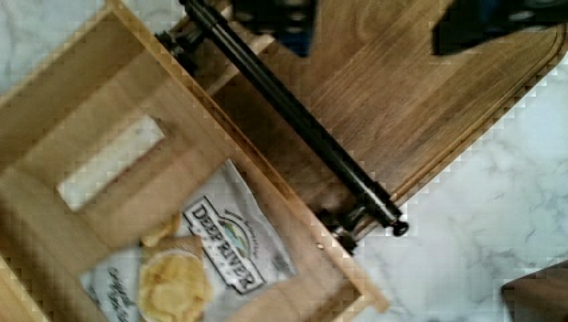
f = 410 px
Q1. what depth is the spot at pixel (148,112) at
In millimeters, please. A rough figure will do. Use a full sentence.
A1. In camera coordinates, the spot at pixel (148,112) has a depth of 442 millimetres.

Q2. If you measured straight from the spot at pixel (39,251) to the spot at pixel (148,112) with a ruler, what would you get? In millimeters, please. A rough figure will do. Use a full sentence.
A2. From the spot at pixel (39,251) to the spot at pixel (148,112) it is 182 millimetres.

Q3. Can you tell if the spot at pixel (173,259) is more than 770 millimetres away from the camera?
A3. no

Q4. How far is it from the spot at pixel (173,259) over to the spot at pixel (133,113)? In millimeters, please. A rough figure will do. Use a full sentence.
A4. As the crow flies, the spot at pixel (173,259) to the spot at pixel (133,113) is 164 millimetres.

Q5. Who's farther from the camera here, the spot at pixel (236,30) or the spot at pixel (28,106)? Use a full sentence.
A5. When the spot at pixel (236,30) and the spot at pixel (28,106) are compared by camera distance, the farther is the spot at pixel (236,30).

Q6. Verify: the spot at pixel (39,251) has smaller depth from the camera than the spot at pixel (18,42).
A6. yes

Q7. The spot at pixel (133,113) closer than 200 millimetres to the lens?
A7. no

